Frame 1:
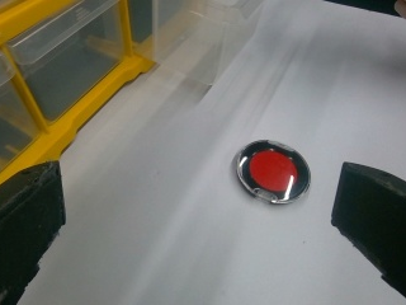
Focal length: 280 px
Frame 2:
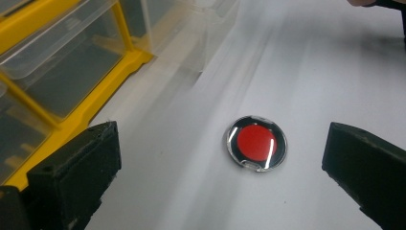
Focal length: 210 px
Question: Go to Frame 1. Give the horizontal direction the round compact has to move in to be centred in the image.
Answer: Left.

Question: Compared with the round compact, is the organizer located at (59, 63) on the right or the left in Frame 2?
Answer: Left.

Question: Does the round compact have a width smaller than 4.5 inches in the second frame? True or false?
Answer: True.

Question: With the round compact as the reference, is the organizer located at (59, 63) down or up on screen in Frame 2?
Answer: Up.

